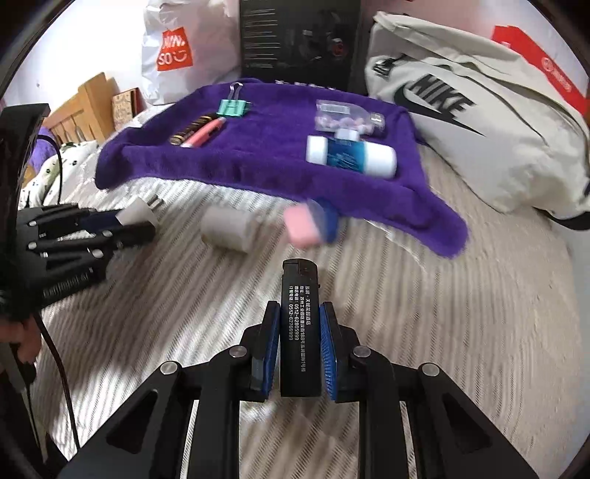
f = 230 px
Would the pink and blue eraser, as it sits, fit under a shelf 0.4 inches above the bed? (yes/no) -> no
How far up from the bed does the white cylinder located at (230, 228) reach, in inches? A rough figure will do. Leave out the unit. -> 1
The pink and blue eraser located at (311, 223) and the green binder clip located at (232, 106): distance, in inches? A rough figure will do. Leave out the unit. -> 9
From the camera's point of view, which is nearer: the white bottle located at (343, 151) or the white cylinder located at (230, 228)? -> white cylinder
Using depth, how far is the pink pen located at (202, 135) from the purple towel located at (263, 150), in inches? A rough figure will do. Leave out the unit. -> 3
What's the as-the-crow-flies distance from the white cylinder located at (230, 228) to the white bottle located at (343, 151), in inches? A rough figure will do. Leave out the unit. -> 4
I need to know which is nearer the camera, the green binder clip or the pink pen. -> pink pen
